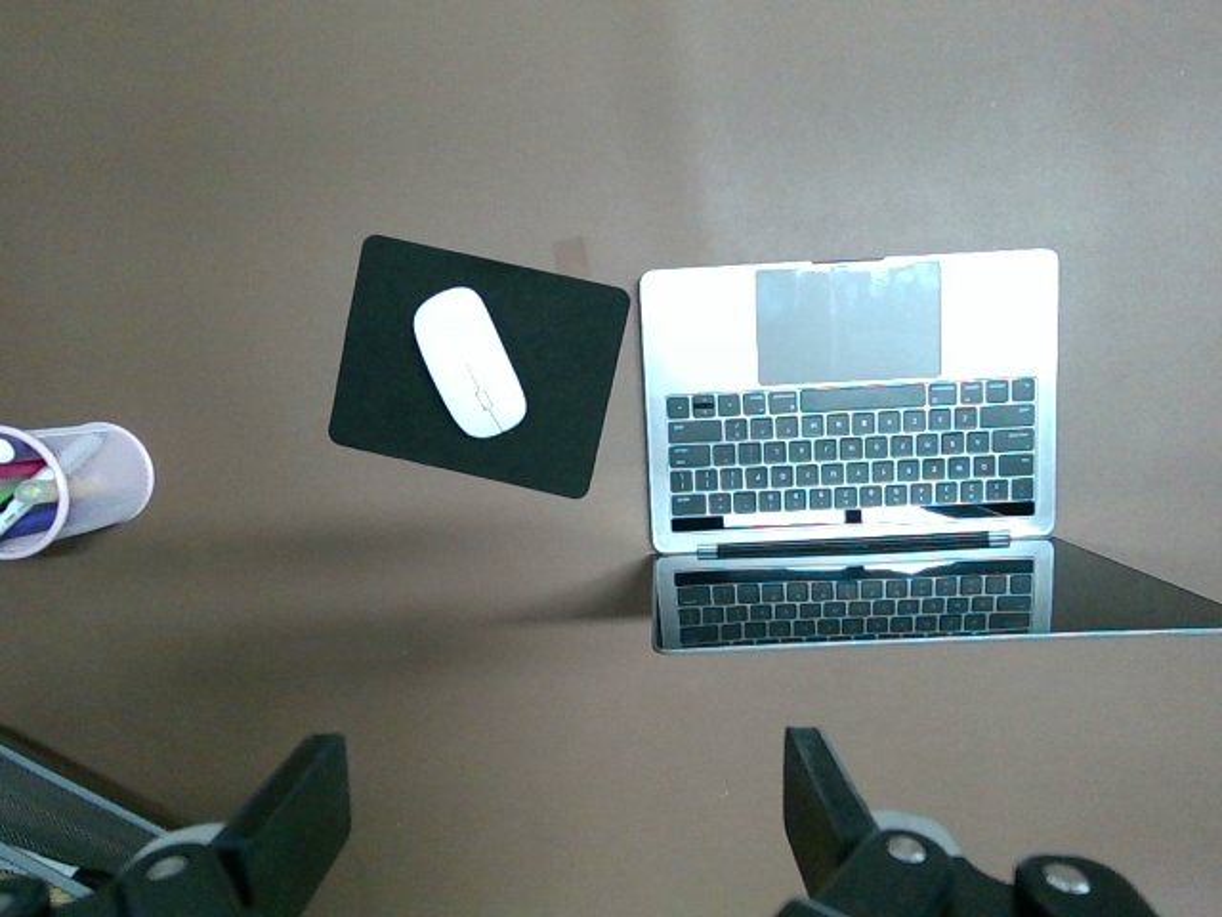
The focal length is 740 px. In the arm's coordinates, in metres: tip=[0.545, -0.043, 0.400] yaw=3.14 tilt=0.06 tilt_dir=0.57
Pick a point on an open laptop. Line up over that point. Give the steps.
Open laptop: at (850, 449)
Where the gripper would land: (631, 483)
Error right in the picture ≈ 0.163 m
Error up in the picture ≈ 0.024 m
Picture right, in the arm's axes = (cos(yaw), sin(yaw)) = (cos(3.14), sin(3.14)) = (-1.000, 0.002)
Picture up, in the arm's axes = (-sin(yaw), cos(yaw)) = (-0.002, -1.000)
Move = error right · picture right + error up · picture up = 0.163 · (-1.000, 0.002) + 0.024 · (-0.002, -1.000) = (-0.163, -0.024) m
Target = tip + move = (0.545, -0.043) + (-0.163, -0.024) = (0.382, -0.067) m
Length of the move = √((-0.163)² + (-0.024)²) = 0.165 m
Lined up before moving (within 0.02 m)? 0.165 ≥ 0.02, so no
